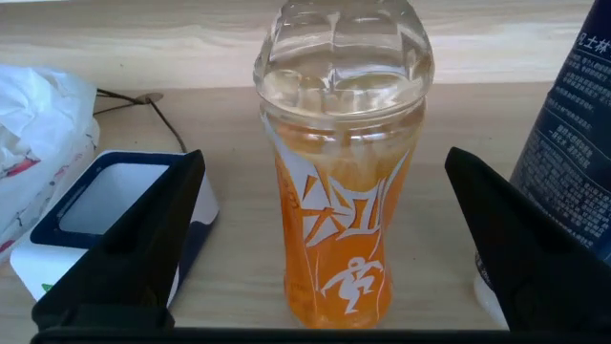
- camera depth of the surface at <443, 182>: 12.4 inches
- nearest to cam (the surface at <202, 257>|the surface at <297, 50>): The surface at <297, 50>
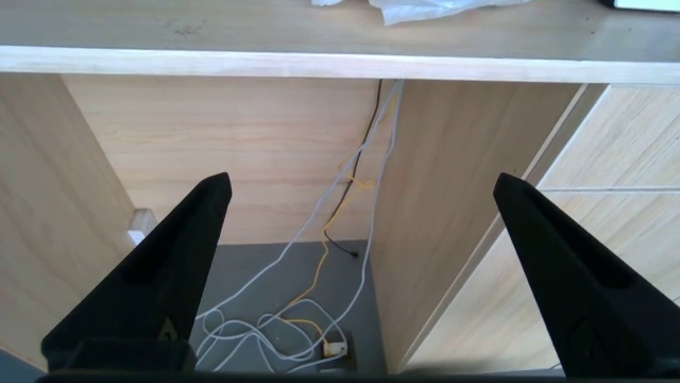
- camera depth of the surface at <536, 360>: 32.9 inches
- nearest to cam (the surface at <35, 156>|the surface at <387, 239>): The surface at <35, 156>
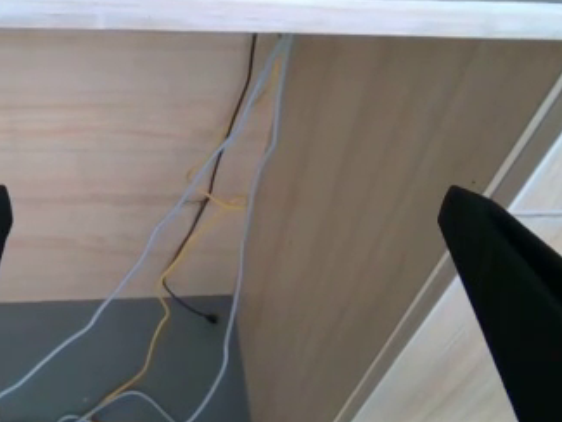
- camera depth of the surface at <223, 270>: 45.3 inches
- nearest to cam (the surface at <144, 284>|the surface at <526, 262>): The surface at <526, 262>
